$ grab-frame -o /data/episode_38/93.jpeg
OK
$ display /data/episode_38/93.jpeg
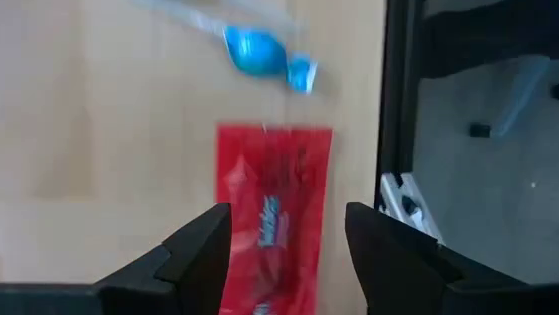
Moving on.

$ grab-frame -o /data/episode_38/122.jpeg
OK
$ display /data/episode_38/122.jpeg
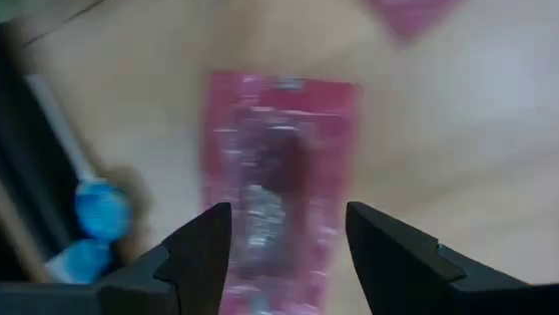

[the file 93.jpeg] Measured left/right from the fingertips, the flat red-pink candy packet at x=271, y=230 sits 0.6 cm to the left.
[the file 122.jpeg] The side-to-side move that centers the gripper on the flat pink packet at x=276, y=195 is 0.5 cm to the left.
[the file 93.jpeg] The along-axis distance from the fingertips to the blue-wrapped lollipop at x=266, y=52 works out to 5.2 cm.
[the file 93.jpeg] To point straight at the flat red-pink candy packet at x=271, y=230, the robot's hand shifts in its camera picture down.
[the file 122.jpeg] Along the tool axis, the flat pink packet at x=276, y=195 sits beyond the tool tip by 2.6 cm.
